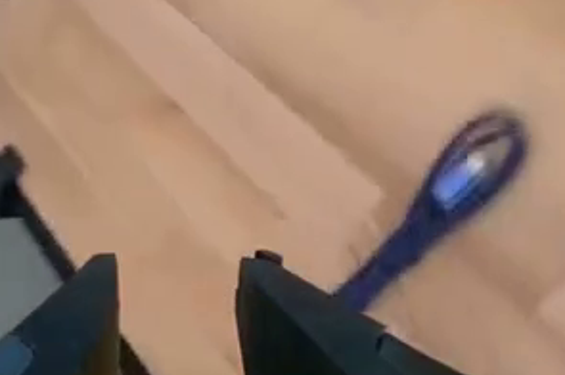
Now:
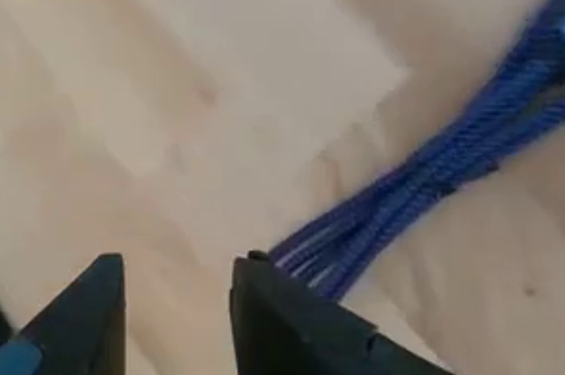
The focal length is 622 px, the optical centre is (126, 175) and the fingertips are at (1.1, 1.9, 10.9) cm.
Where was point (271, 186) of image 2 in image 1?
[321, 264]
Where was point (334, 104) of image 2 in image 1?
[350, 214]
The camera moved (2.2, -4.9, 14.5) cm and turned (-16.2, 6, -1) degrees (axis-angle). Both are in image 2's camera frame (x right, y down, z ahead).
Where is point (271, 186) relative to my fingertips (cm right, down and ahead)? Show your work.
In image 1: (321, 264)
Lens distortion: small
Without the rotation = (321, 264) rotated by (16.2, -6, 1) degrees = (251, 90)
Shift in y = 90 - 186 = -96 px
Pixels from centre = 90 - 175 = -85 px
Depth = (focal length * move down - pixels from centre * move ahead) / shift = (622 * (-4.9) - (-85) * 14.5) / (-96) = (-3047.8 - (-1232.5)) / (-96) = -1815.3 / (-96) = 18.9 cm
Right of the camera = (x - centre x) * depth / focal length = (271 - 126) * 18.9 / 622 = 4.4 cm
Down from the camera = (y - centre y) * depth / focal length = (186 - 175) * 18.9 / 622 = 0.3 cm
Offset = (right, down, depth) - fingertips = (4.4, 0.3, 18.9) - (1.1, 1.9, 10.9) = (3.3, -1.6, 8.0) cm
Would closing now pinch that exact spot? no
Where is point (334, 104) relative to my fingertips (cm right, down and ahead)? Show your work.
In image 1: (350, 214)
Lens distortion: small
Without the rotation = (350, 214) rotated by (16.2, -6, 1) degrees = (283, 41)
Shift in y = 41 - 104 = -63 px
Pixels from centre = 41 - 175 = -134 px
Depth = (focal length * move down - pixels from centre * move ahead) / shift = (622 * (-4.9) - (-134) * 14.5) / (-63) = (-3047.8 - (-1943)) / (-63) = -1104.8 / (-63) = 17.5 cm
Right of the camera = (x - centre x) * depth / focal length = (334 - 126) * 17.5 / 622 = 5.9 cm
Down from the camera = (y - centre y) * depth / focal length = (104 - 175) * 17.5 / 622 = -2.0 cm
Offset = (right, down, depth) - fingertips = (5.9, -2.0, 17.5) - (1.1, 1.9, 10.9) = (4.8, -3.9, 6.6) cm
Would closing now pinch that exact spot? no
